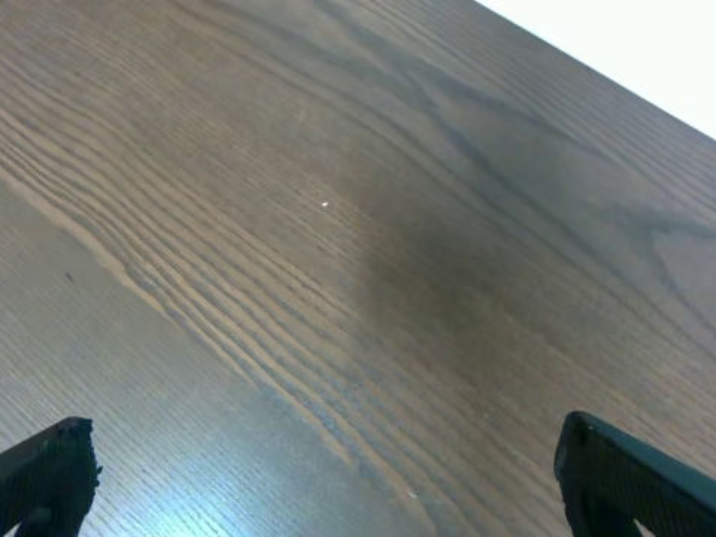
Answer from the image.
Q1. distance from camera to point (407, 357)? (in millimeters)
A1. 322 millimeters.

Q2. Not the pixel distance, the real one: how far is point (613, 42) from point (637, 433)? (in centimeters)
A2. 29.6 centimeters.

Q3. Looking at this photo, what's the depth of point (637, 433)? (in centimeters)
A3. 32.2 centimeters.

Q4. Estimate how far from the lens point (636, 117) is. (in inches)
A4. 15.3 inches.

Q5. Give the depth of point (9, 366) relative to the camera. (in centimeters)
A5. 29.7 centimeters.

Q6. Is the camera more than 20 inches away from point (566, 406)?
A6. No.

